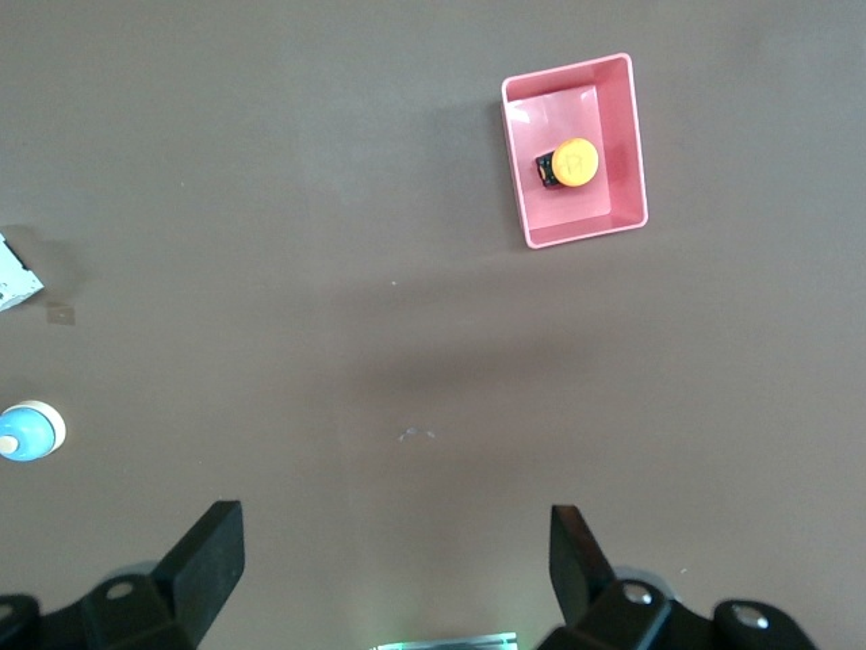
Is the gripper opening of 5 centimeters too narrow to fit around the yellow button?
A. Yes
B. No
Answer: B.
What is the camera-frame offset (left/right, up/down, forward/back) of the yellow button @ (x=575, y=156) relative to the pink bin @ (x=582, y=100)?
A. 2.3 centimeters right / 7.4 centimeters down / 6.2 centimeters back
B. 2.3 centimeters right / 7.4 centimeters up / 6.2 centimeters back
C. 2.3 centimeters left / 7.4 centimeters up / 6.2 centimeters back
D. 2.3 centimeters left / 7.4 centimeters down / 6.2 centimeters back
Answer: D.
